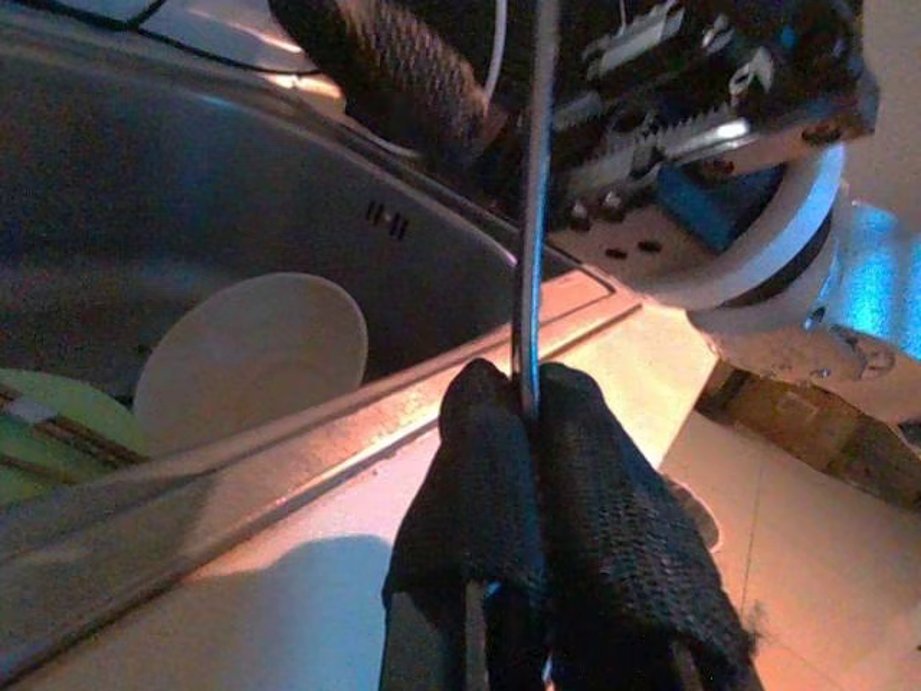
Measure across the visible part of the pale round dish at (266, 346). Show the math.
Physical size ≈ 16.6 cm
Endpoints: (134, 396), (361, 312)
Size in pixels = √((361 - 134)² + (396 - 312)²) = 242 px
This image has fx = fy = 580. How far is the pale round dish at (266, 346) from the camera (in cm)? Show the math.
Depth = focal length × physical size / size in pixels = 580 × 16.6 / 242 = 39.8 cm
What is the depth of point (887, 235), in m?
0.173
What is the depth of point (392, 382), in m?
0.223
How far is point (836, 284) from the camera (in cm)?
16.2
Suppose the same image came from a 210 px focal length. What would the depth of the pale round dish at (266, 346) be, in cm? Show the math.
Depth = focal length × physical size / size in pixels = 210 × 16.6 / 242 = 14.4 cm
